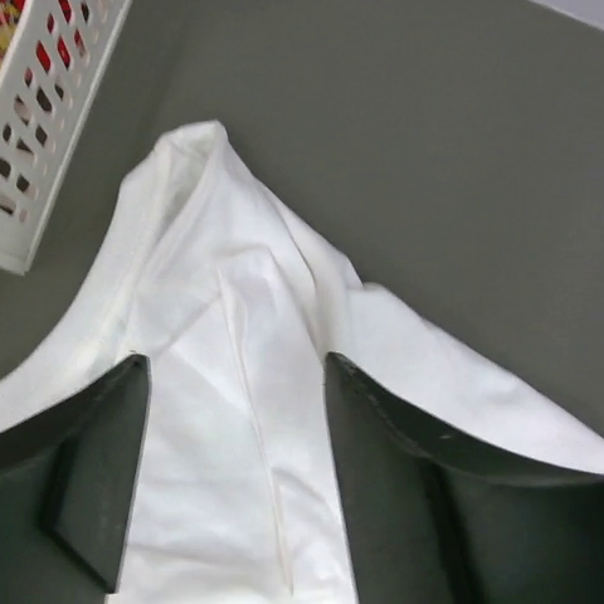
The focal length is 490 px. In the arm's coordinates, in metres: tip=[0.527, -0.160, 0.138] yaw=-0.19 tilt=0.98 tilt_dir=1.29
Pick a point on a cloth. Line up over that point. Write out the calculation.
Cloth: at (251, 290)
Going straight down, the gripper lands at: (211, 361)
Error right in the picture ≈ 0.020 m
Error up in the picture ≈ 0.037 m
Picture right, in the arm's axes = (cos(yaw), sin(yaw)) = (cos(-0.19), sin(-0.19)) = (0.982, -0.189)
Picture up, in the arm's axes = (-sin(yaw), cos(yaw)) = (0.189, 0.982)
Move = error right * picture right + error up * picture up = 0.020 * (0.982, -0.189) + 0.037 * (0.189, 0.982) = (0.027, 0.033) m
Target = tip + move = (0.527, -0.160) + (0.027, 0.033) = (0.554, -0.127) m
Distance to move = sqrt(0.027^2 + 0.033^2) = 0.043 m
Lined up before moving (within 0.02 m)? 0.043 >= 0.02, so no
